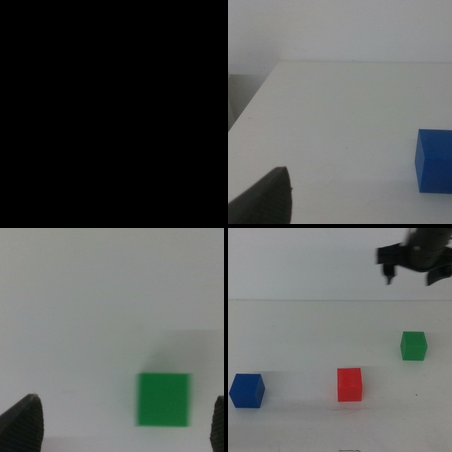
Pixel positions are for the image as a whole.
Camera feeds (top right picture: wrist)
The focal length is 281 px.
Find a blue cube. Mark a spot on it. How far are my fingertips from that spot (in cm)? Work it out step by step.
Where the fingertips would meet: at (378, 185), depth: about 11.9 cm
Blue cube: at (443, 160), depth: about 28.2 cm
Forward = object depth - fingertip depth = 28.2 - 11.9 = 16.3 cm
Right of the fingertips: about 7.0 cm
Down from the fingertips: about 1.7 cm
Distance = sqrt(forward^2 + right^2 + down^2) = sqrt(16.3^2 + 7.0^2 + 1.7^2) = 17.8 cm
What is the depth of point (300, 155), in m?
0.36
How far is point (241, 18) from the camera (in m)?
0.58
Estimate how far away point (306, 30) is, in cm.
59.2
